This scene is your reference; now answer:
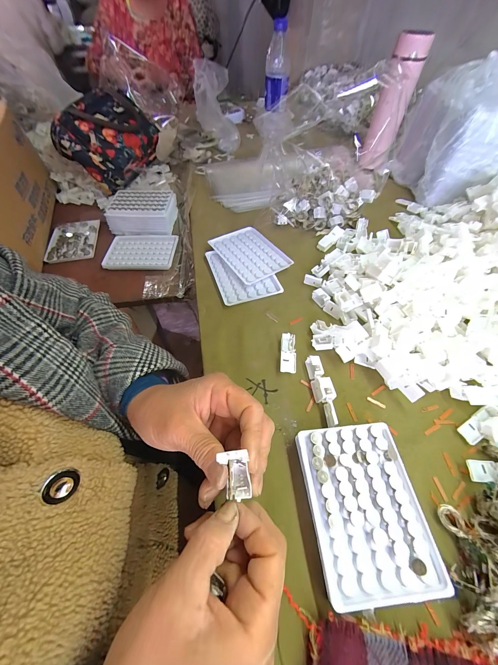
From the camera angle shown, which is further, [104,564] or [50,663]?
[104,564]

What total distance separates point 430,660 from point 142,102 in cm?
129.7

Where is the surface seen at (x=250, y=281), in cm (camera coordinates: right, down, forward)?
(0.2, -8.0, 40.5)

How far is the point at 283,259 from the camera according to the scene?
426 mm

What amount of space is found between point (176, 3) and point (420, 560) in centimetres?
199.7

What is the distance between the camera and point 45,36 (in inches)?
65.69

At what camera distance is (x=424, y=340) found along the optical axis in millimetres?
313

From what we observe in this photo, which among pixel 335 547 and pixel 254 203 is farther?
pixel 254 203

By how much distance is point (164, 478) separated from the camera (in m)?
0.33

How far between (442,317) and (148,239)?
0.52 metres

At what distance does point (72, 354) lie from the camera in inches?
8.82

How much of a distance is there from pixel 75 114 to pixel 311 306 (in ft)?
2.19

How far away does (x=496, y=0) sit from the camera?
1.720 feet

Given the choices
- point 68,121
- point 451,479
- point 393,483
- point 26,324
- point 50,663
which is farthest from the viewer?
point 68,121

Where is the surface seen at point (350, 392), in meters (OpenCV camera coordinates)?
(0.122, 0.072, 0.312)

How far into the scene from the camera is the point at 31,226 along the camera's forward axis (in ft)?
1.60

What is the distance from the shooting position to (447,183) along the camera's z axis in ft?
1.63

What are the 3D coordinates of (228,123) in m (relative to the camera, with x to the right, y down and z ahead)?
(-0.055, -0.554, 0.684)

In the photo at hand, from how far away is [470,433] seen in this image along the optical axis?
28.0cm

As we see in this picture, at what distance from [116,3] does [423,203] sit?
163.1cm

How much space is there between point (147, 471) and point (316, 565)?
193mm

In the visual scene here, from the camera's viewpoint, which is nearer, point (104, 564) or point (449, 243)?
point (104, 564)

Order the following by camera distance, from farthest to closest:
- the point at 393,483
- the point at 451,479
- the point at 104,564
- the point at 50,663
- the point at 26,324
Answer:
the point at 451,479, the point at 393,483, the point at 26,324, the point at 104,564, the point at 50,663
